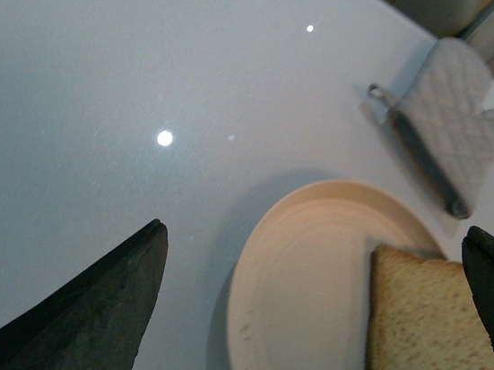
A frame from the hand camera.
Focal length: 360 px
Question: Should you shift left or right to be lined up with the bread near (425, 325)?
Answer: right

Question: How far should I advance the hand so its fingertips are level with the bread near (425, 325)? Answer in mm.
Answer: 98 millimetres

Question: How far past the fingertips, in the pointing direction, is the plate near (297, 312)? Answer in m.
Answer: 0.099 metres

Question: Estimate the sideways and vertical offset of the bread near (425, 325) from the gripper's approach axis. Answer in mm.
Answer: right: 105 millimetres, then down: 182 millimetres

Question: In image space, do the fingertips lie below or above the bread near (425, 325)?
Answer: above

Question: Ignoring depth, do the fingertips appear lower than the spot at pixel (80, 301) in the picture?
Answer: no

